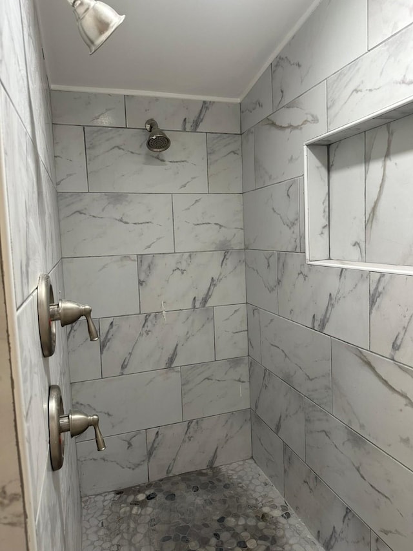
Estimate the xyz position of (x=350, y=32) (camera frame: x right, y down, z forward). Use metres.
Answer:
(0.49, -0.82, 1.25)

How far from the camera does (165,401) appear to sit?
7.04 feet

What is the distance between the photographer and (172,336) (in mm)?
2135

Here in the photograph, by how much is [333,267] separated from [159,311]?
3.41 feet

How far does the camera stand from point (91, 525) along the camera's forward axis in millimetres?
1831

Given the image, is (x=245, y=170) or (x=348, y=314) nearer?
(x=348, y=314)

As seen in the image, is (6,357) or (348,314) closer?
(6,357)

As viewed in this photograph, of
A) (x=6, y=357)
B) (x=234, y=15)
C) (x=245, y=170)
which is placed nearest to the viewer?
(x=6, y=357)

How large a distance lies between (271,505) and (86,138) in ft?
6.97

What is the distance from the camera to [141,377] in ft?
6.86

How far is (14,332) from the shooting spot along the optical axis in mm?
485

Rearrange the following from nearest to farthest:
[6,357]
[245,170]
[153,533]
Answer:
1. [6,357]
2. [153,533]
3. [245,170]

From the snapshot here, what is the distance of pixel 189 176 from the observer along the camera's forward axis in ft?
6.91

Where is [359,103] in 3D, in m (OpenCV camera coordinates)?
(0.51, -0.57, 1.23)

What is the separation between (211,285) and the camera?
219 centimetres

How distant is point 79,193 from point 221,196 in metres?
0.79

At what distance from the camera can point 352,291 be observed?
4.38 ft

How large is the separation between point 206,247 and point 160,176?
1.57ft

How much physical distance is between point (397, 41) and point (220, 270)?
1.38 meters

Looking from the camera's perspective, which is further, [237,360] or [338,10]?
[237,360]

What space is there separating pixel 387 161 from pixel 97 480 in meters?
2.10

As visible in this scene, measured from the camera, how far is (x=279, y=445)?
1.96 m

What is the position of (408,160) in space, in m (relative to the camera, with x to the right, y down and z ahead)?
(0.65, -0.37, 1.18)
